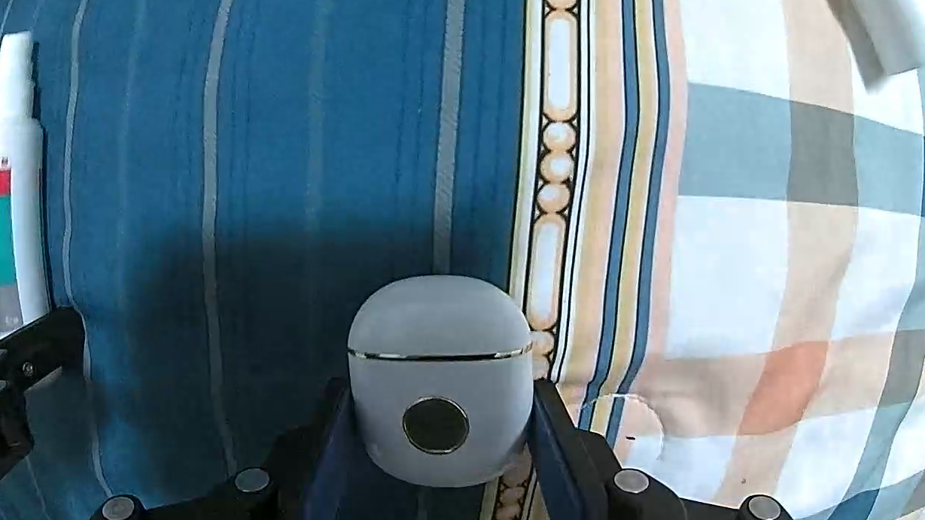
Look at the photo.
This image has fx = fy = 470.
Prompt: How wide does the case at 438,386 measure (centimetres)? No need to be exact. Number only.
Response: 4

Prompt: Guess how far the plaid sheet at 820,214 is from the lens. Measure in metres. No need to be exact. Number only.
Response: 0.10

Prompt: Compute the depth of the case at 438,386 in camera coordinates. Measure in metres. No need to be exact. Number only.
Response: 0.10

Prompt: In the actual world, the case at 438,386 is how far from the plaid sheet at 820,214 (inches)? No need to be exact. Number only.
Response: 5

